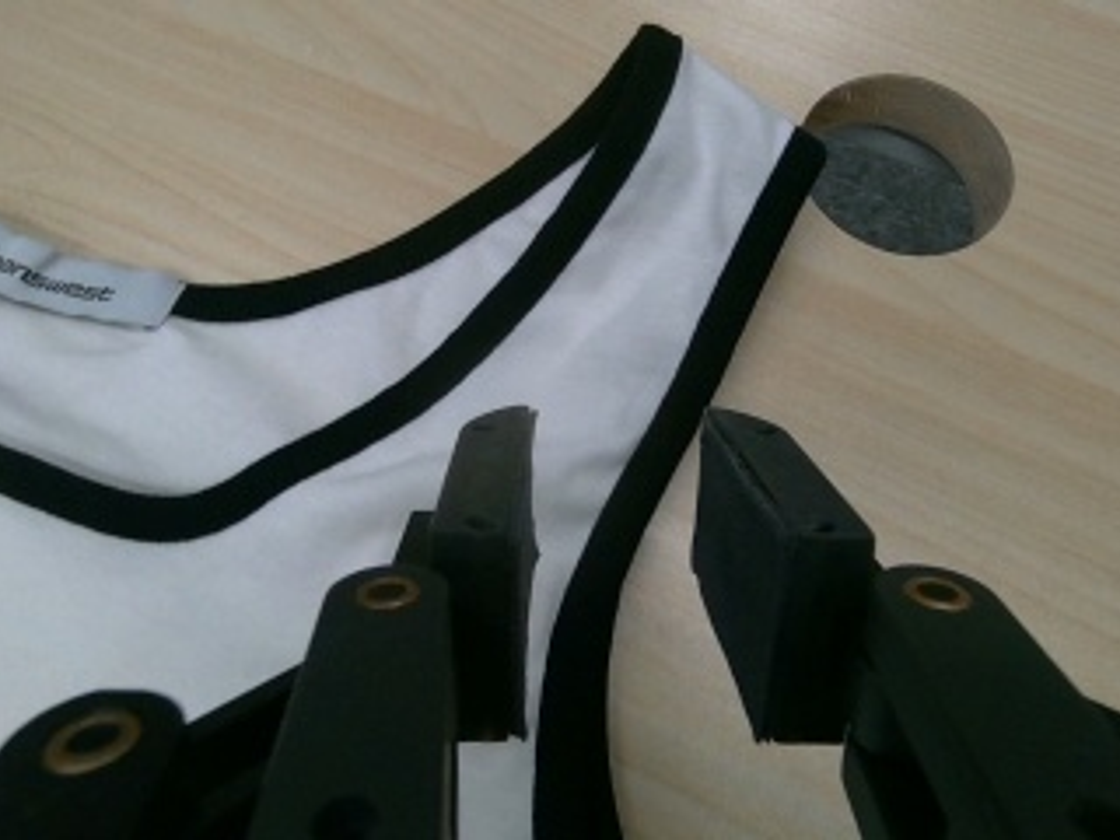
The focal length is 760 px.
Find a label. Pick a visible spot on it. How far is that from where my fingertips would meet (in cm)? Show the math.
Where the fingertips would meet: pixel (604, 479), depth ≈ 11.2 cm
Label: pixel (57, 271), depth ≈ 17.2 cm
Ahead = object depth - fingertip depth = 17.2 - 11.2 = 6.0 cm
Right of the fingertips ≈ -11.9 cm
Down from the fingertips ≈ -4.3 cm
Distance = √(ahead² + right² + down²) = √(6.0² + (-11.9)² + (-4.3)²) = 14.0 cm
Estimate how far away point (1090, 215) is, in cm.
17.4
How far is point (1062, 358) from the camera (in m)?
0.163
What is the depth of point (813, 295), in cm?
16.8
